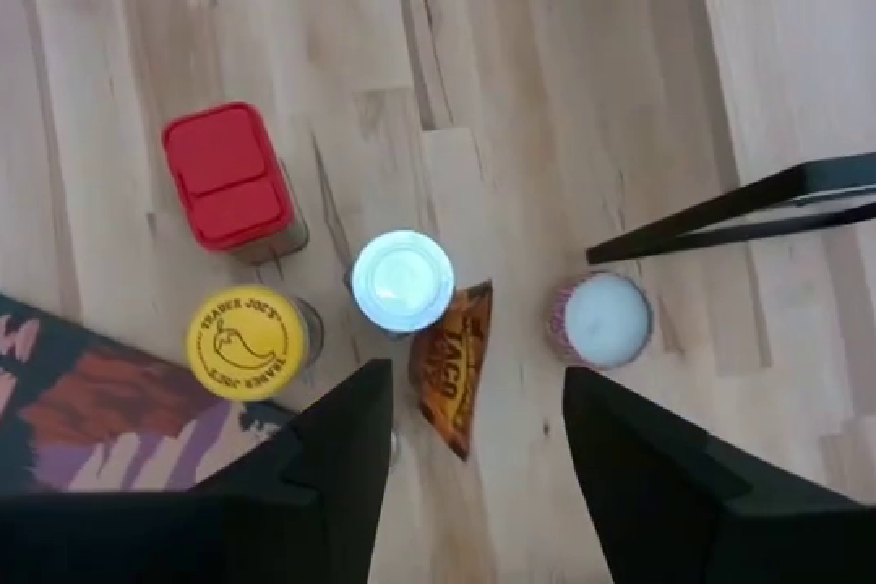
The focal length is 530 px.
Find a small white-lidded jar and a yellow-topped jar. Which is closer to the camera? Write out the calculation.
Small white-lidded jar: at (602, 317), depth: about 31.7 cm
Yellow-topped jar: at (249, 343), depth: about 21.7 cm
Compare the depths: 21.7 < 31.7
Closer: yellow-topped jar
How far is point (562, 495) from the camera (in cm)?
34.0
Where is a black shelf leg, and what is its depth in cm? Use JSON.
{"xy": [789, 193], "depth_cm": 18.3}
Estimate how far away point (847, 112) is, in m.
0.216
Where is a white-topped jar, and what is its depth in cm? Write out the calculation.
Position in the image: (403, 279)
Edge pixels: (357, 304), (448, 258)
Span in the image = sqrt((448 - 357)^2 + (304 - 258)^2) = 102 px
Actual span: about 4.4 cm
Depth = focal length * actual span / span in the image = 530 * 4.4 / 102 = 22.9 cm
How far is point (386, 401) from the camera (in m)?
0.092
